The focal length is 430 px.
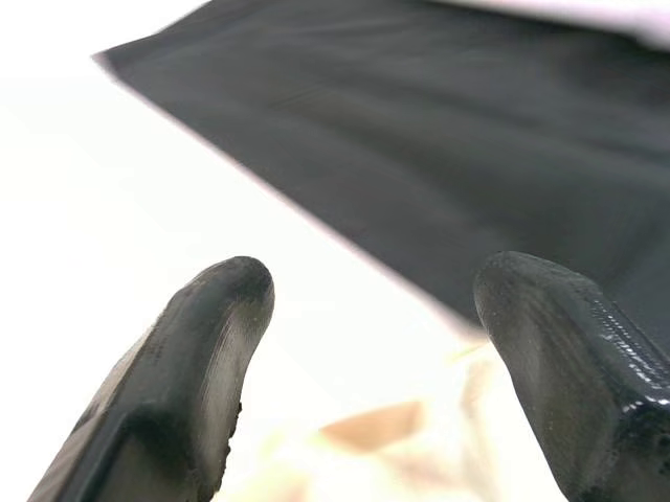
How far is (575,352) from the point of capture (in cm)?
6.4

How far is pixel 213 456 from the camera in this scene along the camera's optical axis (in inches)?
2.60

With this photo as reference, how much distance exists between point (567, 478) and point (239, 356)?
0.193ft

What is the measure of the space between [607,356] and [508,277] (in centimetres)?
2.9

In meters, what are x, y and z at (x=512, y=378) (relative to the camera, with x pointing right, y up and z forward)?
(0.034, -0.026, 0.084)

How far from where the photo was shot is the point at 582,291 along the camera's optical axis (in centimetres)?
7.0

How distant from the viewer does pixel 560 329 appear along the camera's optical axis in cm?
6.7

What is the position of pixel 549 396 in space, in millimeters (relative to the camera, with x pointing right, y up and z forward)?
(35, -25, 70)

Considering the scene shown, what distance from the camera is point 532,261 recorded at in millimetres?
85

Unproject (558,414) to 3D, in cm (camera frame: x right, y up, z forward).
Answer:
(3.5, -2.7, 6.8)

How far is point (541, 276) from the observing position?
0.253 feet

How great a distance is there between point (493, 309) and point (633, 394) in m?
0.039

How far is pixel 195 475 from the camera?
62mm

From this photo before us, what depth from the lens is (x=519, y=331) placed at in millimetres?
81

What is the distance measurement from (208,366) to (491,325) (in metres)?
0.062

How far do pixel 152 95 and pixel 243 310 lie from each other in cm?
33.9

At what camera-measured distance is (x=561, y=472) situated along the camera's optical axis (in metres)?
0.068
